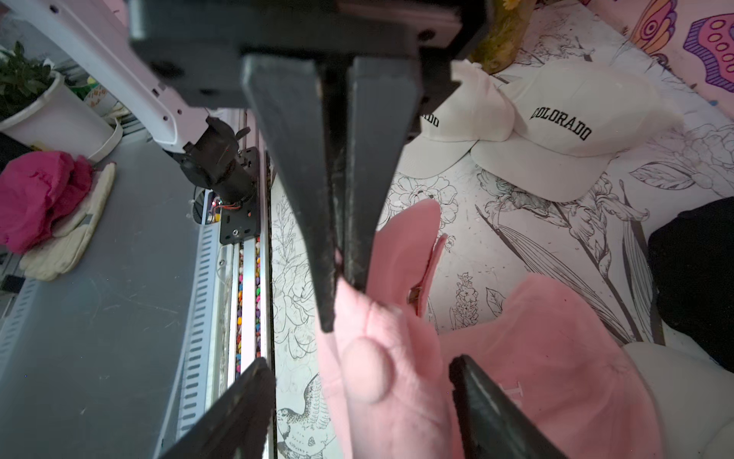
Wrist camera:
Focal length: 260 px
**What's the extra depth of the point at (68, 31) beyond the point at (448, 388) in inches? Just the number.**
5.8

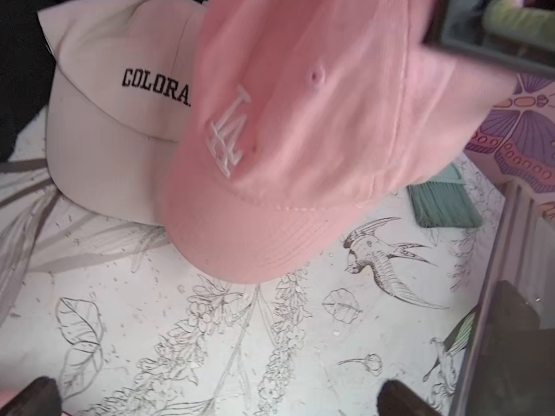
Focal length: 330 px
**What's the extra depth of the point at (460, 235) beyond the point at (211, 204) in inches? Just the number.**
13.7

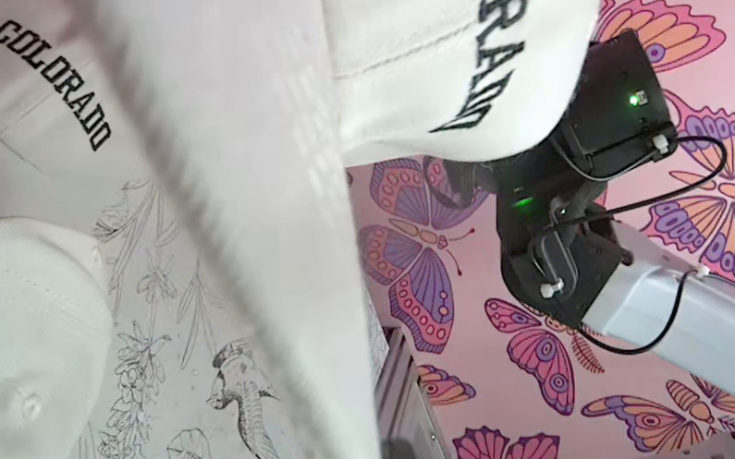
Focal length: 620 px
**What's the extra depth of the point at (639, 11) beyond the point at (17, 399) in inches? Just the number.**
16.2

